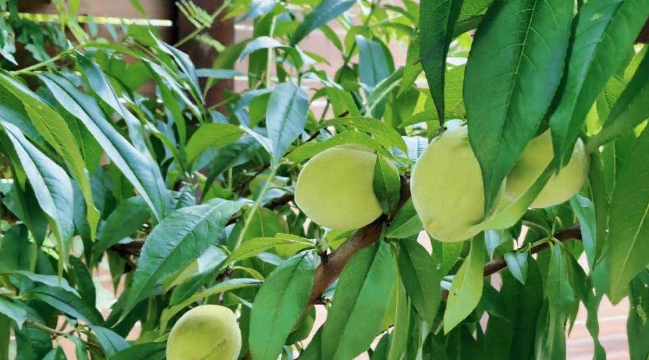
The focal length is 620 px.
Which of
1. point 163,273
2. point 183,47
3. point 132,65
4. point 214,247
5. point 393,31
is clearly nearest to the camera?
point 163,273

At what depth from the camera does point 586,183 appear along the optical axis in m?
0.34

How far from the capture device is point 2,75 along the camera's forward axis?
0.28 meters

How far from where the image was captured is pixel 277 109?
0.44 metres

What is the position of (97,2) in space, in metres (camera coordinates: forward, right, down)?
(1.03, -0.38, -0.30)

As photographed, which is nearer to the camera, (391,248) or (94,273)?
(391,248)

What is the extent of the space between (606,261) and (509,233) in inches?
9.6

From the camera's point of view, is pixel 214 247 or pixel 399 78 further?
pixel 214 247

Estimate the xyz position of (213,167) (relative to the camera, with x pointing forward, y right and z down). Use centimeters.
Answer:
(51, -9, -1)

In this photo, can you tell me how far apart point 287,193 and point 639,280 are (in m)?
0.29

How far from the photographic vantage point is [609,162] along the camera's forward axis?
0.88 ft

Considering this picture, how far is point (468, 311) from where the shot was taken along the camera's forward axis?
253mm

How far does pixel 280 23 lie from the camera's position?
0.73 metres

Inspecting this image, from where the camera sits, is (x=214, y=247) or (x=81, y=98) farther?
(x=214, y=247)

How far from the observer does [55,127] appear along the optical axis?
0.29 metres

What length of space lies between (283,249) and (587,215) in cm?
20

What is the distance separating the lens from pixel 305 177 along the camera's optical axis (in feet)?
0.96

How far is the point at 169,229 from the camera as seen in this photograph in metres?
0.37

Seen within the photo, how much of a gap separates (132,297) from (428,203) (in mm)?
186

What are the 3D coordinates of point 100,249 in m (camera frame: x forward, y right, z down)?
(0.51, -0.19, 0.06)

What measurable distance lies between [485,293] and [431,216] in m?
0.23

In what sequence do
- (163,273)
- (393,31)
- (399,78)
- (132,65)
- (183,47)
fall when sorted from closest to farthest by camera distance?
(399,78)
(163,273)
(132,65)
(393,31)
(183,47)

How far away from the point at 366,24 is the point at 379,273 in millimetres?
536
